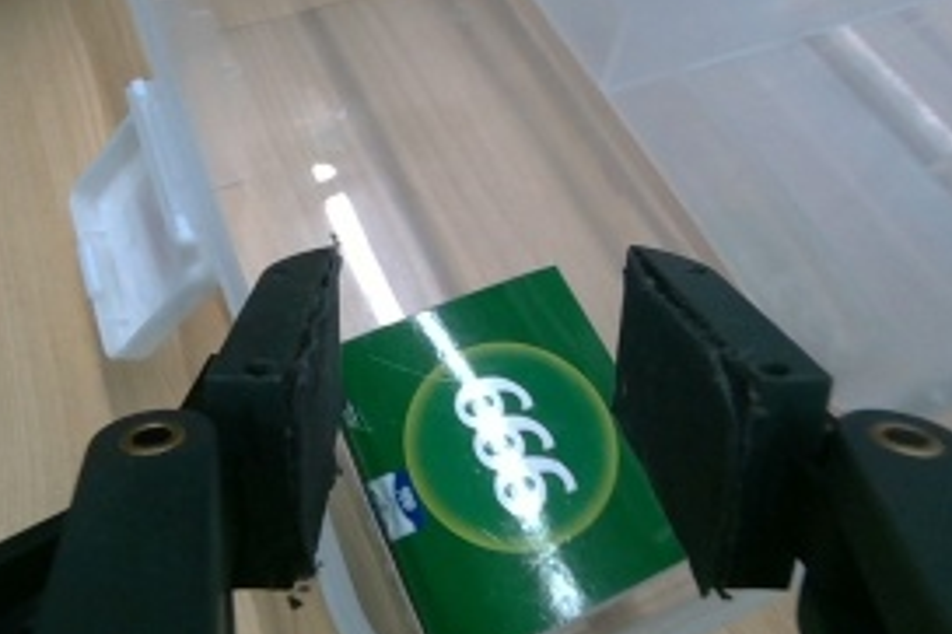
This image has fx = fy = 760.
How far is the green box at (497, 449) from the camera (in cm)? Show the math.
True span ~ 8.4 cm
Endpoints: (442, 305), (564, 622)
Span in pixels = sqrt((564 - 442)**2 + (622 - 305)**2) = 340 px
Distance = focal length * true span / span in pixels = 760 * 8.4 / 340 = 18.8 cm
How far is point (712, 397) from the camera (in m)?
0.076
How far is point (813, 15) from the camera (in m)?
0.407
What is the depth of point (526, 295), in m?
0.215
